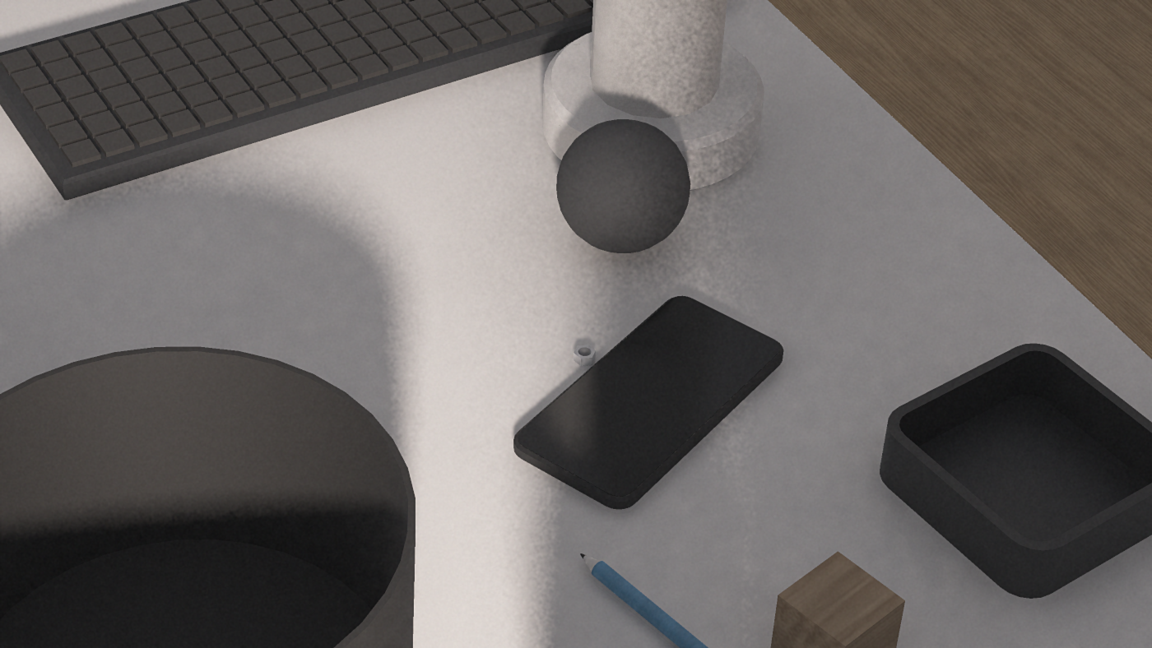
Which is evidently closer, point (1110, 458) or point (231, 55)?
point (1110, 458)

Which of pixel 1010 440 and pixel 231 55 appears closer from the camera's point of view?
pixel 1010 440

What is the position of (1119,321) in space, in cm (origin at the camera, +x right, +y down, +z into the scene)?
(55.5, -0.3, 237.2)

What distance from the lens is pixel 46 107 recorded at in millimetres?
1263

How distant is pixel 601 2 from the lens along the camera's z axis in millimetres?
1221

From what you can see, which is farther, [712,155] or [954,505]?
[712,155]

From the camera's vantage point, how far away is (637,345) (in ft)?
3.76

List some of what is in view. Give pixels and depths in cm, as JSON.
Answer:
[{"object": "phone", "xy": [648, 401], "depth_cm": 111.6}, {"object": "nut", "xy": [584, 351], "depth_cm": 115.0}]

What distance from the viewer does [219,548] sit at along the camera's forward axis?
1.04m

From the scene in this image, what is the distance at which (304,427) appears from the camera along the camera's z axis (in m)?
0.98

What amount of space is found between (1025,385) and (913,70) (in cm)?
160.6

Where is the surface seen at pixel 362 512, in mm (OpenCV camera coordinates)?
(-91, 80, 985)

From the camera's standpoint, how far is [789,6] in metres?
2.79

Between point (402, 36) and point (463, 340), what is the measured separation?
24.6cm

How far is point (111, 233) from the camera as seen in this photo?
3.970 ft

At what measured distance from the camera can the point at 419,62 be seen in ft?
4.30

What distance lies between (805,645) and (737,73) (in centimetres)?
40.1

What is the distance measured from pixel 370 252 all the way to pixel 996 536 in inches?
14.40
